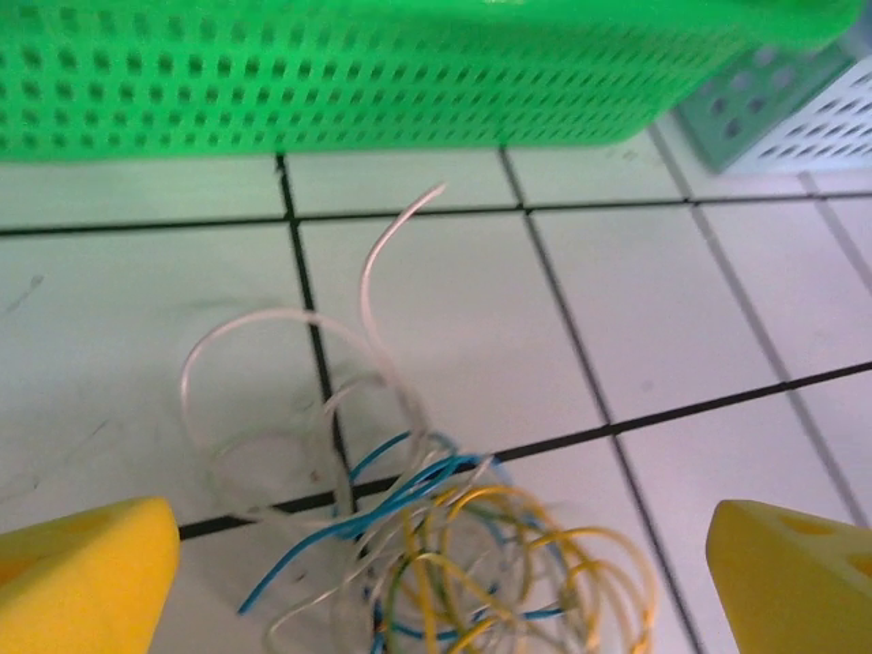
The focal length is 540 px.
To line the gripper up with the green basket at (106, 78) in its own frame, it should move 0.087 meters left and 0.069 meters up.
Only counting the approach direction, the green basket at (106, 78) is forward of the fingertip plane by 0.085 meters.
